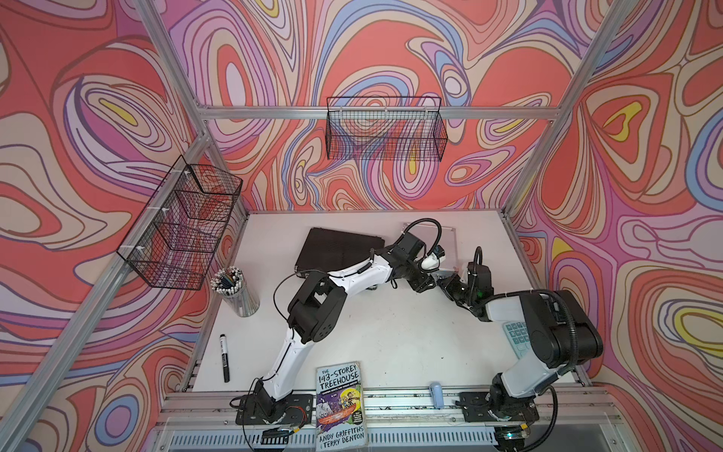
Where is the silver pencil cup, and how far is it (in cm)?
(233, 288), 79.0 cm
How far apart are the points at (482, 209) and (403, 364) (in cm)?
79.2
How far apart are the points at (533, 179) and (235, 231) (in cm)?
125.1
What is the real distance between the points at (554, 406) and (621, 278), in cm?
37.0
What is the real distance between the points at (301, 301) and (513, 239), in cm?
97.6
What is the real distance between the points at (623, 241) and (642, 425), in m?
0.45
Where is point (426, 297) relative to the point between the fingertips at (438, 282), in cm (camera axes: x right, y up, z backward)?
-4.5, -4.8, 2.1
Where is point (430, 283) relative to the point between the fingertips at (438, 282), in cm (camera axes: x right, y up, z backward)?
-6.2, 2.1, 15.2
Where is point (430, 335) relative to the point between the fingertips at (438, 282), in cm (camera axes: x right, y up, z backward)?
-5.1, -15.3, 10.1
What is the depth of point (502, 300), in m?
0.66
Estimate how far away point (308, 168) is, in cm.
109.4
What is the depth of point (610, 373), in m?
0.75
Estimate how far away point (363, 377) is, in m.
0.81
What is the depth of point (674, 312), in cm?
59.3
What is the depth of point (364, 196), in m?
1.21
